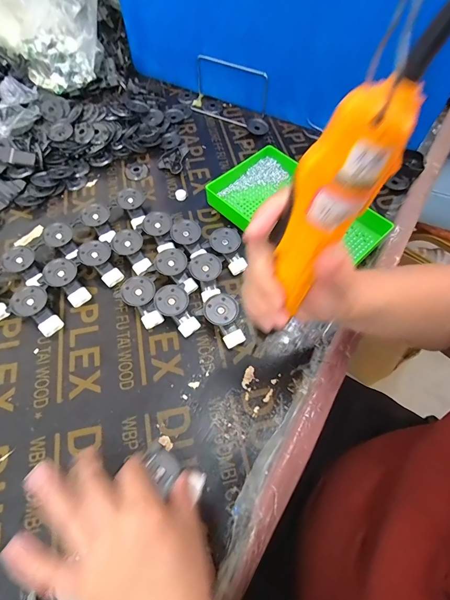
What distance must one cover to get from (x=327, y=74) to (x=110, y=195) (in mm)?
390

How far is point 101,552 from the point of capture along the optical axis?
0.228m

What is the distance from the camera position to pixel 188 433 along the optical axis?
35.1cm

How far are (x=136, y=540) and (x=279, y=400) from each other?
19.8cm

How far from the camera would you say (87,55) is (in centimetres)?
60.8

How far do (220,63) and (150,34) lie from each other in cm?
15.1

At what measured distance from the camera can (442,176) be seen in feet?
2.723

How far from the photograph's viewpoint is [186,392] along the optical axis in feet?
1.226

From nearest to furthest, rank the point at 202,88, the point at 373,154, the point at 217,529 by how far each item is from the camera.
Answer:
the point at 373,154
the point at 217,529
the point at 202,88

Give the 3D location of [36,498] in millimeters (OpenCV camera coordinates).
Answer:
(-148, 155, 247)

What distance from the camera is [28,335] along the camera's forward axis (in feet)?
1.332

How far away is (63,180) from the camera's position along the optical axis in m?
0.530

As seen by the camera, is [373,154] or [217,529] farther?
[217,529]

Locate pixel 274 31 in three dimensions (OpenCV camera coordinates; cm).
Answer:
(7.6, -41.0, 48.1)

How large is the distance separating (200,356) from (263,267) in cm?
20.2

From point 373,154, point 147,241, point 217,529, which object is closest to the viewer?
point 373,154

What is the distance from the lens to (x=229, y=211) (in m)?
0.469

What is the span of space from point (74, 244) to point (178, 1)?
456 millimetres

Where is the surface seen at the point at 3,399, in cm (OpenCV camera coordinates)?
(-25.6, 11.6, 36.5)

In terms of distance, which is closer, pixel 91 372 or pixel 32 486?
pixel 32 486

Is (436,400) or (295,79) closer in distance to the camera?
(295,79)

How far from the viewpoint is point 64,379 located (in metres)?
0.379

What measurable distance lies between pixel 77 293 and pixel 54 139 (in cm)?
31.5
